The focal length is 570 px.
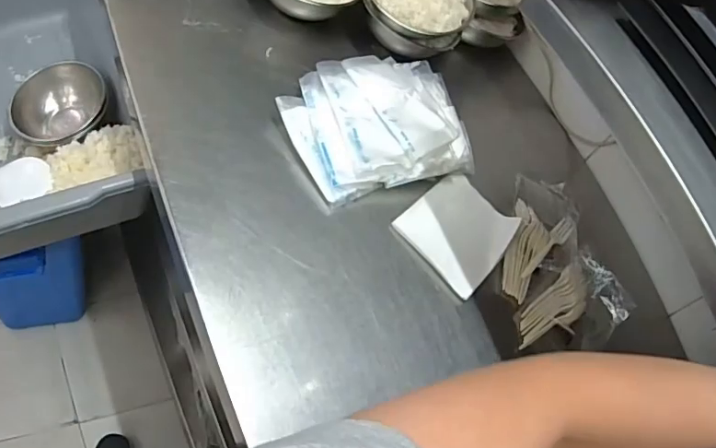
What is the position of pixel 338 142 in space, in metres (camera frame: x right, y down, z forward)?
(-0.022, -0.099, 0.683)

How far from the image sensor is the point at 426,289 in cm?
66.9

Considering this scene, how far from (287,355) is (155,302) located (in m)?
0.710

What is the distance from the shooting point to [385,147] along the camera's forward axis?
2.274ft

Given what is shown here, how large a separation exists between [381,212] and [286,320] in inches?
7.79

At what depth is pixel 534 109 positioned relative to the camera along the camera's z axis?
98.7cm

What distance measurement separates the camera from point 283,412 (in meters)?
0.536

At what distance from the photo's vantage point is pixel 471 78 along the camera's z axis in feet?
3.258

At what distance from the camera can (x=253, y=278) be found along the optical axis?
0.596m

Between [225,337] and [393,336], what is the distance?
187 mm

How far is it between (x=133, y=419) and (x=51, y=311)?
31.0 centimetres

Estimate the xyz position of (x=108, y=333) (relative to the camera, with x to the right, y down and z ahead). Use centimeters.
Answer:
(-58.6, 26.3, 123.4)

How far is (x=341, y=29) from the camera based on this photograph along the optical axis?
881mm

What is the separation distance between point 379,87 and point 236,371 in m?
0.403

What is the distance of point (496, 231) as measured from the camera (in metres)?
0.739

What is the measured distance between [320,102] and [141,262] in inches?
28.91

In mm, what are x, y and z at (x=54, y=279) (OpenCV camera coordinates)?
(-597, 111, 1006)

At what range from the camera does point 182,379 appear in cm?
114.0
